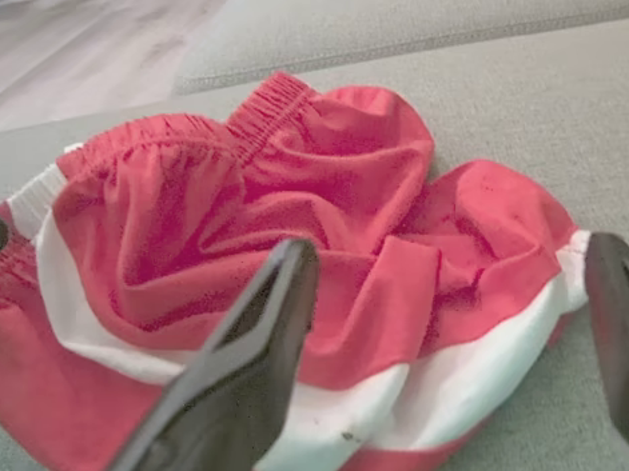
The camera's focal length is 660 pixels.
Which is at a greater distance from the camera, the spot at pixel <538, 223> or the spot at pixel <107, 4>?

The spot at pixel <107, 4>

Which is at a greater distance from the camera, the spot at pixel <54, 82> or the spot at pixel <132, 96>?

The spot at pixel <54, 82>

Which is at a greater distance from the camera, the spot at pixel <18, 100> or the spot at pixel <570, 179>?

The spot at pixel <18, 100>

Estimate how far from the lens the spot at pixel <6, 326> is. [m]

Around 0.21m

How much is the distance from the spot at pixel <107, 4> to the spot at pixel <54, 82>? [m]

Around 1.06m

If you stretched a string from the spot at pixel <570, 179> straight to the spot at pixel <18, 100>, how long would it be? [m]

Around 2.07m

